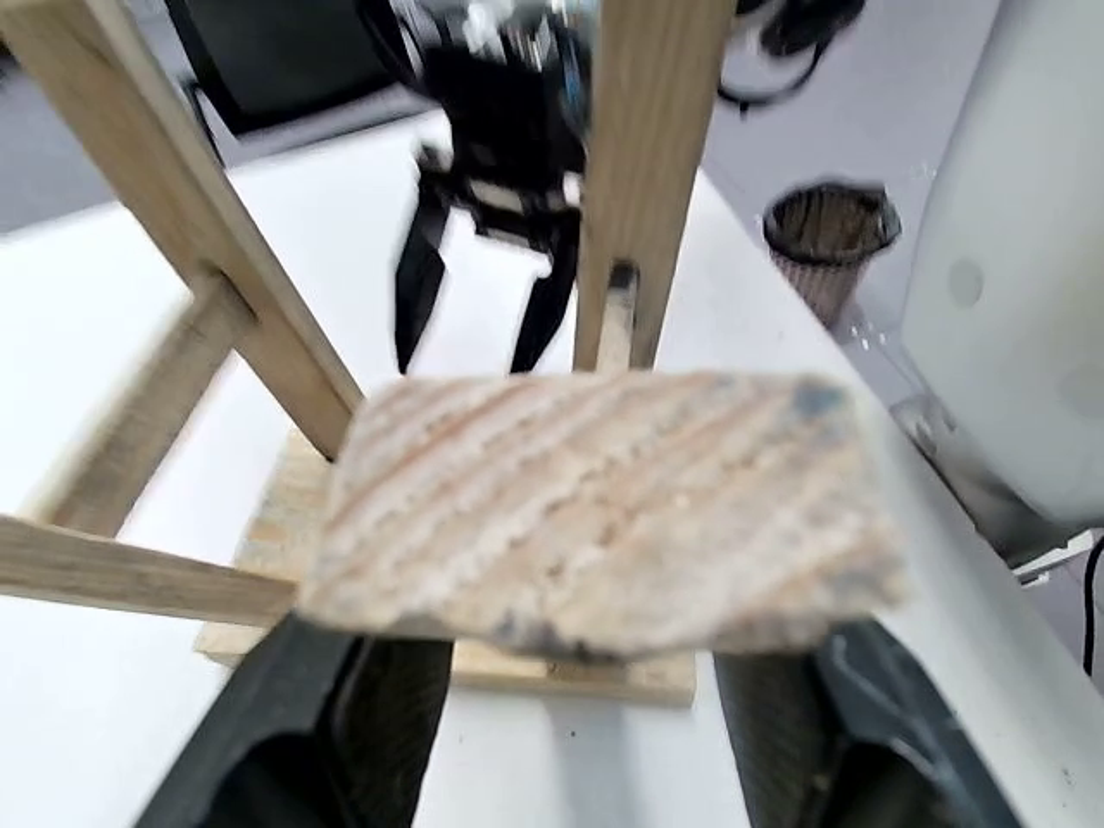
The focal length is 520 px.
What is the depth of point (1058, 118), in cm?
16.3
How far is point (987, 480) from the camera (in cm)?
25.8
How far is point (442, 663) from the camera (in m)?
0.077
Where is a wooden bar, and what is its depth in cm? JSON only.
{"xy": [121, 128], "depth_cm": 13.1}
